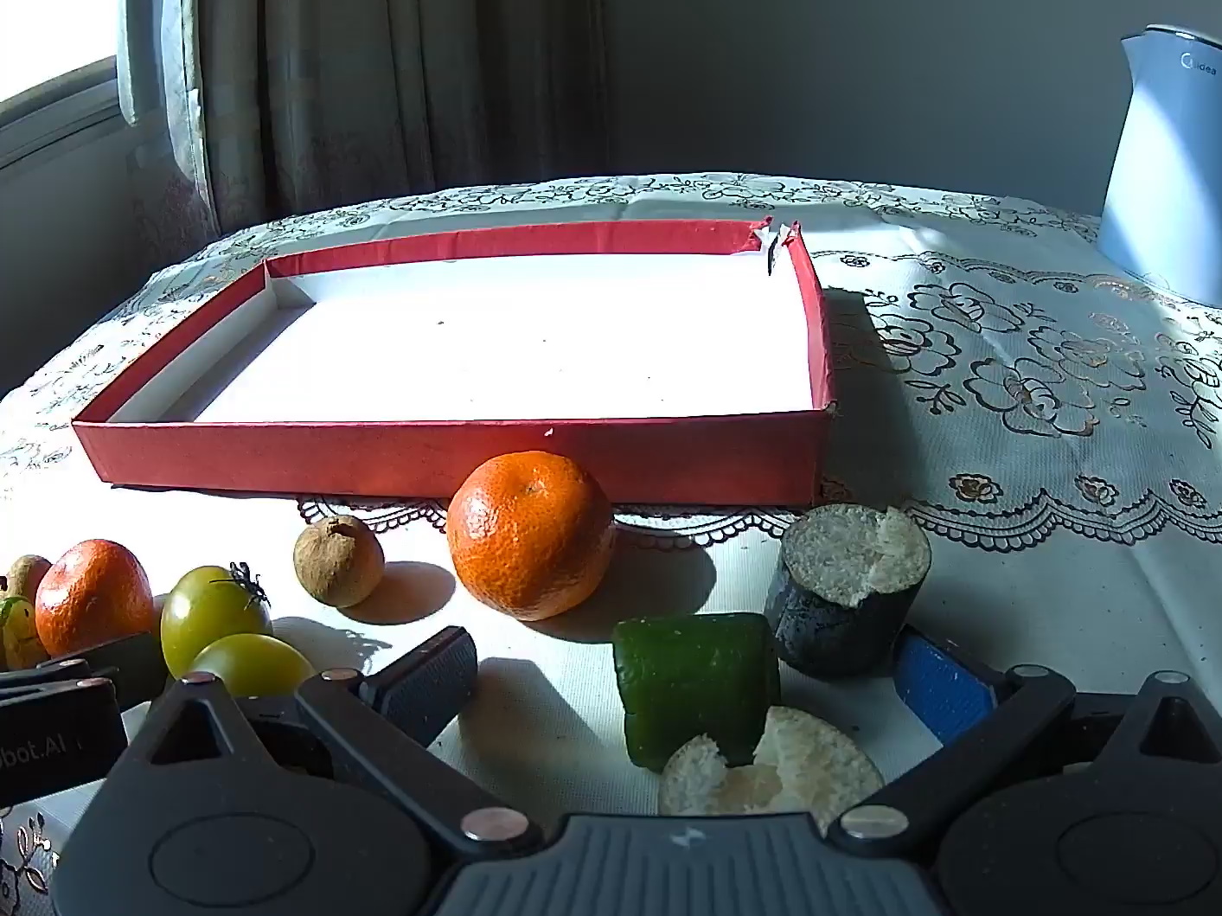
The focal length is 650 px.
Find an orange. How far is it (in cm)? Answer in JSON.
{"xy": [530, 525], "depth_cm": 14.9}
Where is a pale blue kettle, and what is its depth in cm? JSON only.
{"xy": [1184, 217], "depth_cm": 37.4}
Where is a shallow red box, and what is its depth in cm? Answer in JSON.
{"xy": [137, 436], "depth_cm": 18.5}
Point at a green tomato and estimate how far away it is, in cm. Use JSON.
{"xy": [214, 604], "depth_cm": 12.9}
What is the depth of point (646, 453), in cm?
18.3
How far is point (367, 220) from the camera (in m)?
0.50
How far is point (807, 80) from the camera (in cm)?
106.5
